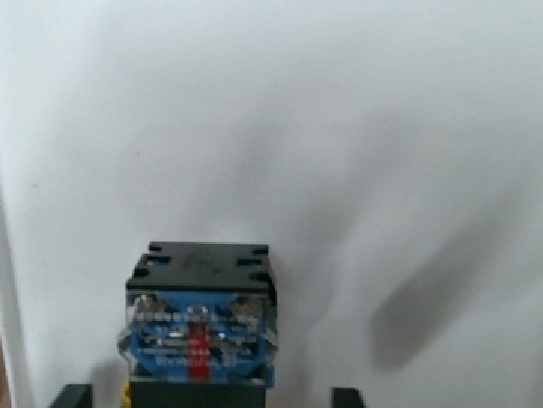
the open drawer at pixel 444,140 observed depth (mm)	152
the button at pixel 197,396 camera range (mm)	138
pixel 235,291 → the button at pixel 197,396 length (mm)	28
estimated depth of pixel 36,26 (mm)	140
depth to pixel 379,253 (mm)	163
more distant of pixel 60,182 / pixel 235,291	pixel 60,182
pixel 372,154 depth estimate (mm)	153
